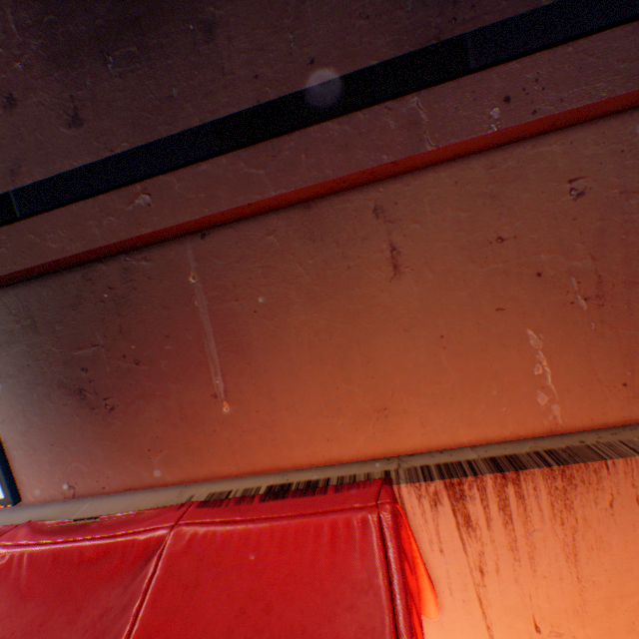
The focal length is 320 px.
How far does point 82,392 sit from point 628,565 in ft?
11.2

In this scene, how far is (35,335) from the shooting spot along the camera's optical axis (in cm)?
227

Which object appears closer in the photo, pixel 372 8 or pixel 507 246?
pixel 372 8

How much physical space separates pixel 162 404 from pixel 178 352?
0.40 metres

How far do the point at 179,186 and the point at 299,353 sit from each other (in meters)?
1.15

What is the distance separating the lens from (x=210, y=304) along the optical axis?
2.05 metres

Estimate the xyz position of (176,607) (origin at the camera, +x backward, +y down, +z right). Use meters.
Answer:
(-1.47, 1.33, -0.66)

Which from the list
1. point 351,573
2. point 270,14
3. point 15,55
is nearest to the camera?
point 351,573

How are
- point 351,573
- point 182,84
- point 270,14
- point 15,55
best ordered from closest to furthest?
point 351,573 < point 270,14 < point 182,84 < point 15,55

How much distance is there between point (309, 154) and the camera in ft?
5.14

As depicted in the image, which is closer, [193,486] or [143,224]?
[143,224]

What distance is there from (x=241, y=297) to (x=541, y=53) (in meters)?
1.87

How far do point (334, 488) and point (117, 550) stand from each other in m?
1.25

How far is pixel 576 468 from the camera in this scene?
159cm

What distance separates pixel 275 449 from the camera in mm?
2125

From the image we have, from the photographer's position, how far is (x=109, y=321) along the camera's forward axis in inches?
85.5

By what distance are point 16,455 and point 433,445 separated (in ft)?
10.1

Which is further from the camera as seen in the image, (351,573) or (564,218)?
(564,218)

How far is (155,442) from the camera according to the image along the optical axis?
2.25m

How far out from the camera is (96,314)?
2.18 meters

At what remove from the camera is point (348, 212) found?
1.85 metres

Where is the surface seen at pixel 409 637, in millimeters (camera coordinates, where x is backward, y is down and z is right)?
(-1158, 1153, 328)

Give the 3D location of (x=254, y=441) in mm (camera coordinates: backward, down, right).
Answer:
(-2139, 819, -438)
